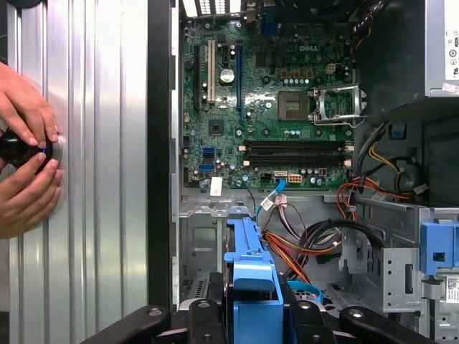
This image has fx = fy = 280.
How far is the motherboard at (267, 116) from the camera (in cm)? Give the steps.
Actual size: about 22.6 cm
Edge pixels: (267, 27), (267, 187)
Size in pixels = 187 - 27 = 160 px
Depth = focal length * actual size / size in pixels = 280 * 22.6 / 160 = 39.5 cm
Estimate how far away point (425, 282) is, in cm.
26.0
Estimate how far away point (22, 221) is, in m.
0.398
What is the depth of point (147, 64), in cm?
25.0
